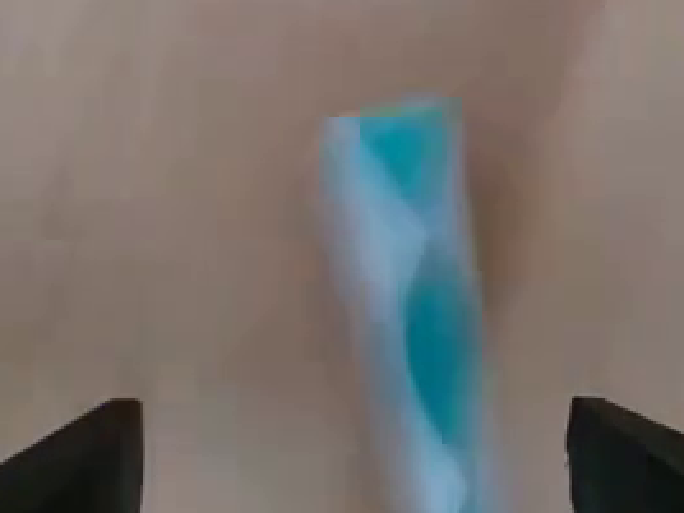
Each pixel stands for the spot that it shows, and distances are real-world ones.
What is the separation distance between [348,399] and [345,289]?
16 millimetres

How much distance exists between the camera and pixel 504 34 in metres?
0.113

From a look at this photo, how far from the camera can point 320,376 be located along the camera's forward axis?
11.9 cm

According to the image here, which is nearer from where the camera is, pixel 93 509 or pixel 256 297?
pixel 93 509

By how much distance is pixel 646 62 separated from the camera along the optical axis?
11.7 cm

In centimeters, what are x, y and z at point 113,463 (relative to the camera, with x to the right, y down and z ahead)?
(-2.5, 2.3, 8.9)

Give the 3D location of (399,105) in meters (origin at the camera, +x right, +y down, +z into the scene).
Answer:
(0.007, -0.020, 0.113)

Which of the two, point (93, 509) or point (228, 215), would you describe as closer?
point (93, 509)

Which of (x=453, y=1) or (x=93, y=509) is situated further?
(x=453, y=1)

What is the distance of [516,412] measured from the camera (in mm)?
124

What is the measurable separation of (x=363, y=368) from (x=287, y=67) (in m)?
0.044

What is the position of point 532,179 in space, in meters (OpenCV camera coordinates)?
(0.026, -0.011, 0.118)

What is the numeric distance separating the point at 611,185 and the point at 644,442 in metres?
0.043

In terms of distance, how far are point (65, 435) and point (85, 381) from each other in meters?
0.026

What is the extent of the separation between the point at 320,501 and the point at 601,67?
7.4 cm

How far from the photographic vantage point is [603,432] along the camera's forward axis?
95mm

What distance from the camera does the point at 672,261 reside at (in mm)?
123

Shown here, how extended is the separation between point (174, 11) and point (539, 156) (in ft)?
0.174

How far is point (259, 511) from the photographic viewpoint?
122 mm

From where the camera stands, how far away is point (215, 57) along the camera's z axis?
109 millimetres

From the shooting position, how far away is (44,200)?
0.360 feet
